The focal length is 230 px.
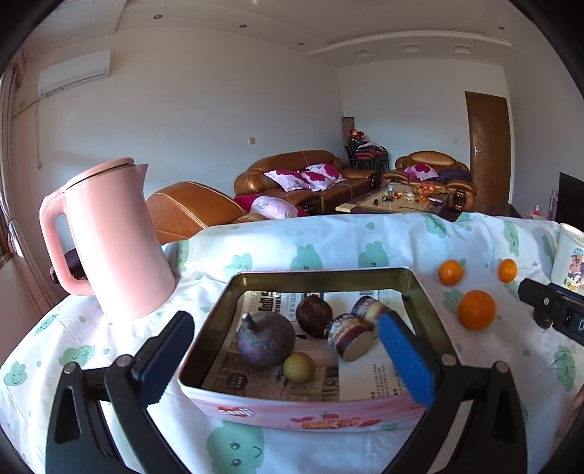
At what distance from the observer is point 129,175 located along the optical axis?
0.753 ft

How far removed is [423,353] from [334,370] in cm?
11.9

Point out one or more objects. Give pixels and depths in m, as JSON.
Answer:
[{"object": "small yellow-green fruit", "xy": [298, 366], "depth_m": 0.155}, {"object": "dark round fruit", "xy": [313, 316], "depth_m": 0.198}, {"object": "pink tin", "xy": [313, 414], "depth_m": 0.106}, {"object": "pink kettle", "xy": [109, 240], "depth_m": 0.221}, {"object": "large purple fruit", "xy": [266, 339], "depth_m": 0.160}]

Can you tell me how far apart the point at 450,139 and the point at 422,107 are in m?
0.78

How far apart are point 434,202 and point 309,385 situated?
1.99 meters

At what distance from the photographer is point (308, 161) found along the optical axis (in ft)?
9.86

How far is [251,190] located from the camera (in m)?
2.43

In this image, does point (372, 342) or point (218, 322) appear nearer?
point (372, 342)

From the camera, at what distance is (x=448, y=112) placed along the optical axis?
2628 mm

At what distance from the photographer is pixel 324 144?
12.002 ft

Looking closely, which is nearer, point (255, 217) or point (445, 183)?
point (255, 217)

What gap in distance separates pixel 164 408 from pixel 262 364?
0.10 metres

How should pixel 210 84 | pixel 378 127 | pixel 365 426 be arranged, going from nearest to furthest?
pixel 365 426, pixel 210 84, pixel 378 127

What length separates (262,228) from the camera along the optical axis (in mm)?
338

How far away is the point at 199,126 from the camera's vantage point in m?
2.07

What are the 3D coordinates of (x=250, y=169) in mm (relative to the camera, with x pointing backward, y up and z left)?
(-2599, 980, 428)

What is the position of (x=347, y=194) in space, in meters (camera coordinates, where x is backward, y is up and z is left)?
(-2.629, 0.684, -0.767)

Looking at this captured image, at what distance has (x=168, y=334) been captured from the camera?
80 millimetres
